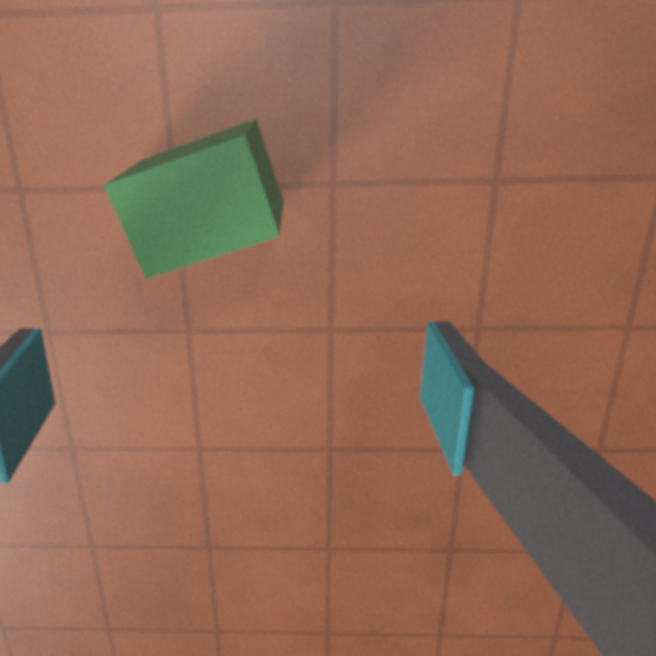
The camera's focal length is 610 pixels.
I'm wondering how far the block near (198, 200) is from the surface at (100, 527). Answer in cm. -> approx. 16.4 cm
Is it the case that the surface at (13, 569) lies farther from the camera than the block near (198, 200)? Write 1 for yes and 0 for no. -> 1
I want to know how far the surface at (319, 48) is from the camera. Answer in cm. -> approx. 18.0 cm
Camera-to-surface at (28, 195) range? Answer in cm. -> approx. 19.3 cm
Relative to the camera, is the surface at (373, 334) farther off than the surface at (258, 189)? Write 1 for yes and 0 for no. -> 1
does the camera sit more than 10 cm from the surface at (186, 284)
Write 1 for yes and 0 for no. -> 1
